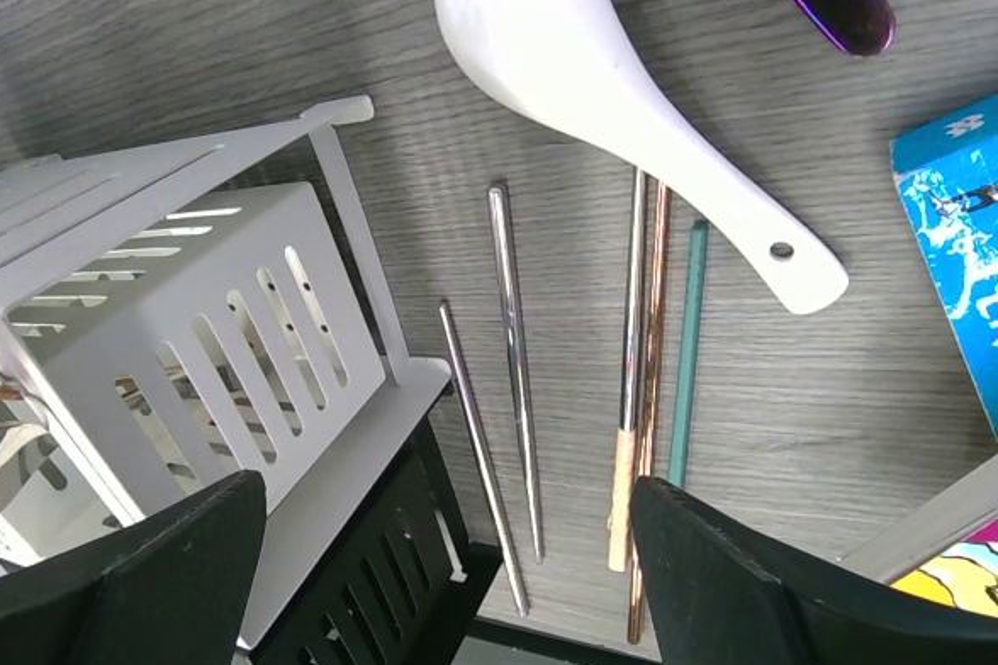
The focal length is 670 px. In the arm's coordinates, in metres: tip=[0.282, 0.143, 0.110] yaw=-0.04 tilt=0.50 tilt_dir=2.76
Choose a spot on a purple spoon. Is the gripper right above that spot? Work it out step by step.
Purple spoon: at (856, 24)
Where the gripper would land: (584, 286)
Gap right in the image: about 0.051 m
Gap up in the image: about 0.081 m
Image right, in the arm's axes = (cos(yaw), sin(yaw)) = (cos(-0.04), sin(-0.04)) = (0.999, -0.040)
Image up, in the arm's axes = (-sin(yaw), cos(yaw)) = (0.040, 0.999)
Move = gap right * image right + gap up * image up = 0.051 * (0.999, -0.040) + 0.081 * (0.040, 0.999) = (0.054, 0.079) m
Goal = tip + move = (0.282, 0.143) + (0.054, 0.079) = (0.336, 0.222) m
Length of the move = sqrt(0.054^2 + 0.079^2) = 0.096 m
Lined up (within 0.02 m)? 0.096 >= 0.02, so no
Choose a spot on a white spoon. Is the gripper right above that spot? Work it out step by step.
White spoon: at (554, 58)
Where the gripper would land: (584, 286)
Gap right in the image: about -0.010 m
Gap up in the image: about 0.071 m
Image right, in the arm's axes = (cos(yaw), sin(yaw)) = (cos(-0.04), sin(-0.04)) = (0.999, -0.040)
Image up, in the arm's axes = (-sin(yaw), cos(yaw)) = (0.040, 0.999)
Move = gap right * image right + gap up * image up = -0.010 * (0.999, -0.040) + 0.071 * (0.040, 0.999) = (-0.007, 0.071) m
Goal = tip + move = (0.282, 0.143) + (-0.007, 0.071) = (0.275, 0.214) m
Length of the move = sqrt((-0.007)^2 + 0.071^2) = 0.071 m
Lined up (within 0.02 m)? 0.071 >= 0.02, so no
